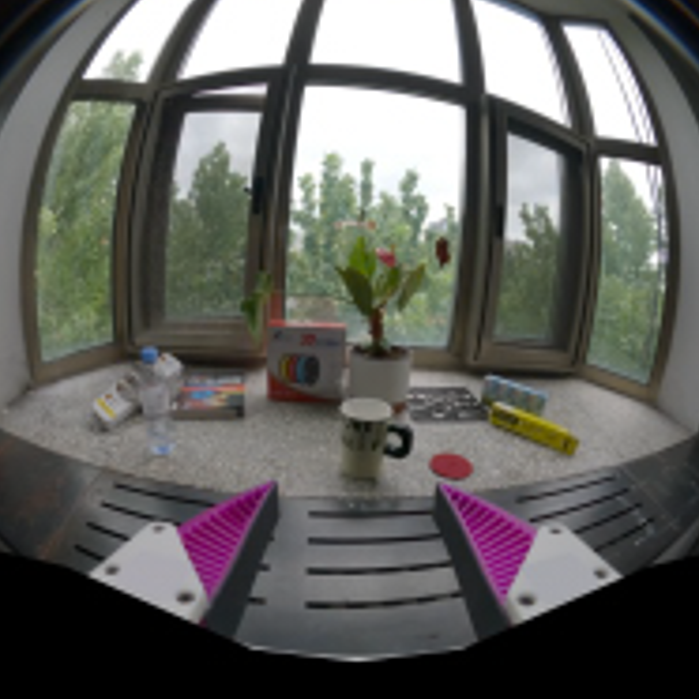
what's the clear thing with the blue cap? It's a plastic water bottle.
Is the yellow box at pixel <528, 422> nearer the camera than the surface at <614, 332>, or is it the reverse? the yellow box at pixel <528, 422>
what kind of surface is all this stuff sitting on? It's a speckled grey, stone-like windowsill.
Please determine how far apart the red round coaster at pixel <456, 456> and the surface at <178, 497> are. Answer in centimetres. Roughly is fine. 55 cm
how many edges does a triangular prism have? A triangular prism has nine edges.
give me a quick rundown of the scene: A gripper with magenta ribbed fingers is facing a windowsill with a potted plant, a mug, a bottle, a flat red disc and several boxes on it. Behind them are big framed windows looking out on green trees under a pale sky.
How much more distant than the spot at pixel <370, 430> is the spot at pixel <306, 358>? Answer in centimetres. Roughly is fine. 32 cm
